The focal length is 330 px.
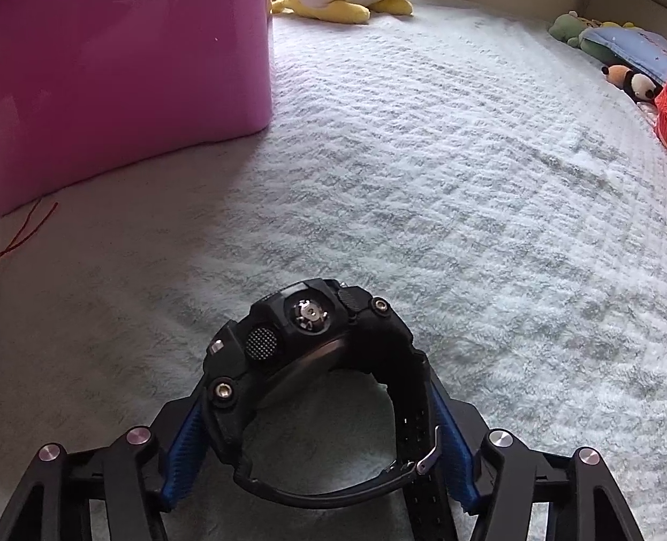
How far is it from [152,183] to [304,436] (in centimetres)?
18.2

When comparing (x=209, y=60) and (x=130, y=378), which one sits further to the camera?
(x=209, y=60)

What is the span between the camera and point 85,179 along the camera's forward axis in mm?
202

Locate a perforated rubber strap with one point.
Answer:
(412, 402)

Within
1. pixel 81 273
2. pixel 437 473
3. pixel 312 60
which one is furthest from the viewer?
pixel 312 60

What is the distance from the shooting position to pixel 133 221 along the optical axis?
0.554 ft

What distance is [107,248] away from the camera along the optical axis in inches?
6.19

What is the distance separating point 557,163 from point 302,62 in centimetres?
26.4

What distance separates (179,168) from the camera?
19.7 centimetres

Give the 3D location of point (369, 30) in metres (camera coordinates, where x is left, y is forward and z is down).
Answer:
(-0.057, 0.393, -0.359)

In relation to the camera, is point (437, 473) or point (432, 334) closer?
point (437, 473)

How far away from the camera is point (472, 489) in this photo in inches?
2.36

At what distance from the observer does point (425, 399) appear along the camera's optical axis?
9.0cm

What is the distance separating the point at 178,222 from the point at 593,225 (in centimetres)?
25.7

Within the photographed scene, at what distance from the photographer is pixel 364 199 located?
17.0 cm

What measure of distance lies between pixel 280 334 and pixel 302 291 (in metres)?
0.014

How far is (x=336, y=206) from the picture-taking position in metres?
0.167

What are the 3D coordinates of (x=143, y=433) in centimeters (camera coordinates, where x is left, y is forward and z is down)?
(5.0, 6.8, 4.2)
